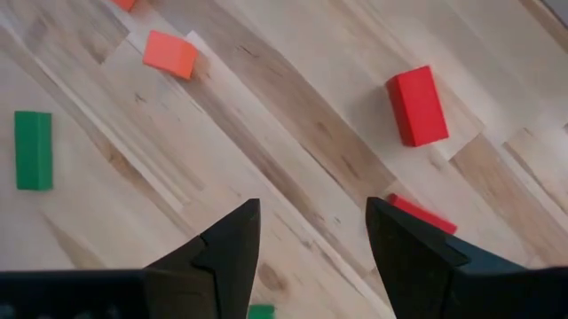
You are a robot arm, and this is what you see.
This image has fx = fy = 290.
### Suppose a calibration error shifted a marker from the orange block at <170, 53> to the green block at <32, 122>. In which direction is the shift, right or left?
Left

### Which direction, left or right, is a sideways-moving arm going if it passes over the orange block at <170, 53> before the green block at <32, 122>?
Left

